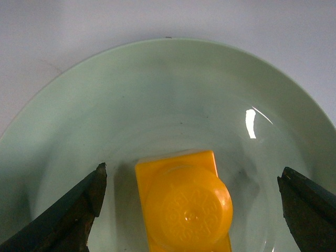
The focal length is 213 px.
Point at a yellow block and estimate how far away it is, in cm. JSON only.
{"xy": [184, 202], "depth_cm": 7.5}
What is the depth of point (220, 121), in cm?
11.7
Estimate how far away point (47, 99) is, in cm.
10.2
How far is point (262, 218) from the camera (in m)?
0.115
